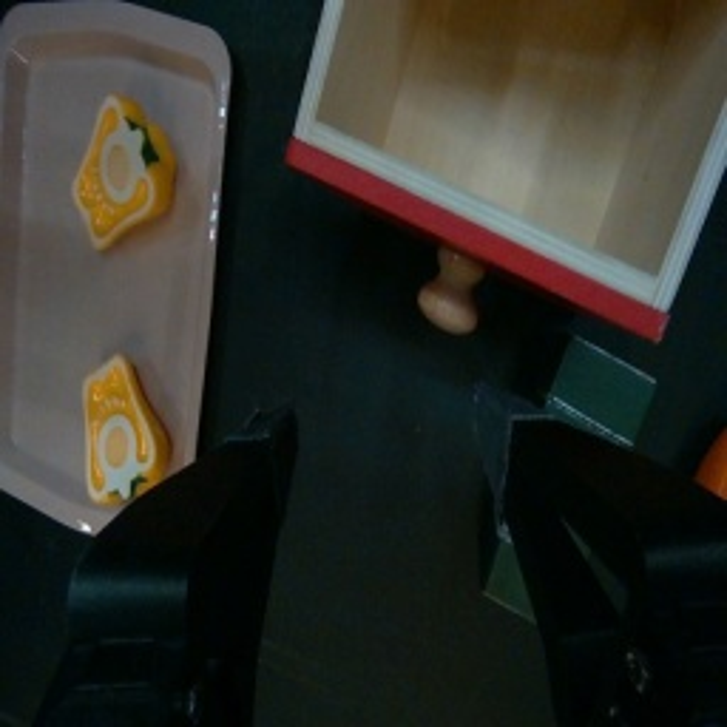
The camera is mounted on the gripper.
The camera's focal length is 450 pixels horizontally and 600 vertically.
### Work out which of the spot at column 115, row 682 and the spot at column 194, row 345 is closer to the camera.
The spot at column 115, row 682

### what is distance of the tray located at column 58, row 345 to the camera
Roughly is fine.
246 millimetres

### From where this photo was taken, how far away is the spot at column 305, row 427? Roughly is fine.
216 millimetres

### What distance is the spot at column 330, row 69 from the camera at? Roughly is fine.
118 millimetres

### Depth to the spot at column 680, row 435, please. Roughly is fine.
181 millimetres

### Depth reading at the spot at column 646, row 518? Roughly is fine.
75 millimetres

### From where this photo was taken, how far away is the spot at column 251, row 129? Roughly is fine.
215 millimetres

